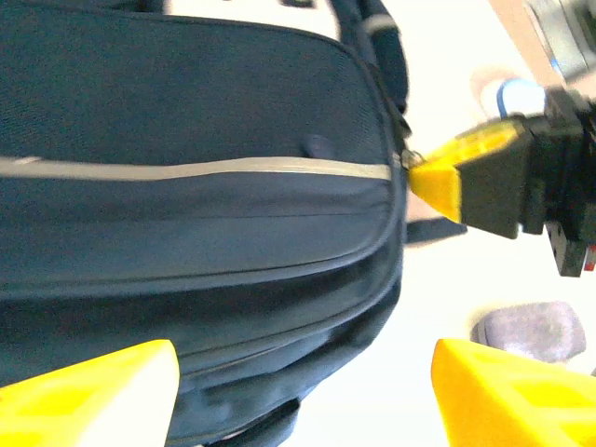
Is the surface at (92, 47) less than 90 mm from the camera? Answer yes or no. no
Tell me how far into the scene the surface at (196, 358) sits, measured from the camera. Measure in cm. 14.9
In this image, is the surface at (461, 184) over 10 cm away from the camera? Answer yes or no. yes
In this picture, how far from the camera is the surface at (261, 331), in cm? 16.3
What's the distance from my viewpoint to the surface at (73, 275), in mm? 131
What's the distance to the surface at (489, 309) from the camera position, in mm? 401
